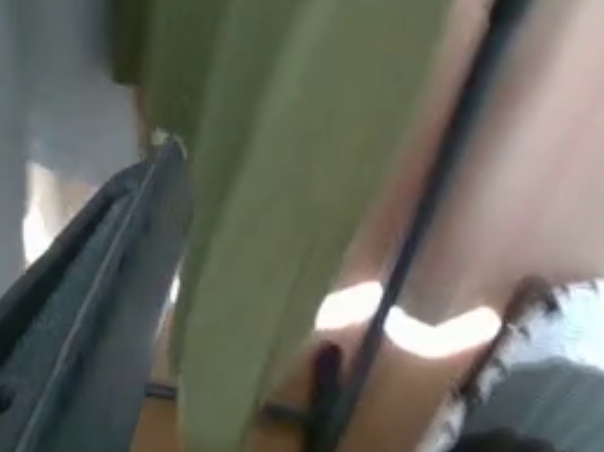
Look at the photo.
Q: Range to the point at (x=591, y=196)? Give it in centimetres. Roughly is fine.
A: 90
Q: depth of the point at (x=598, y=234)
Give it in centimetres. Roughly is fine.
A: 95
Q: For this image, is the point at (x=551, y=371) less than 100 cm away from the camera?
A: Yep
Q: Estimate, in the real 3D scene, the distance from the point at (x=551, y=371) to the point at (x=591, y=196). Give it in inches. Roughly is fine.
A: 9
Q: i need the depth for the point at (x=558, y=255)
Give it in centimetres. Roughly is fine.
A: 100
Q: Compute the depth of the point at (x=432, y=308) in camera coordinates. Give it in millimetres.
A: 1143
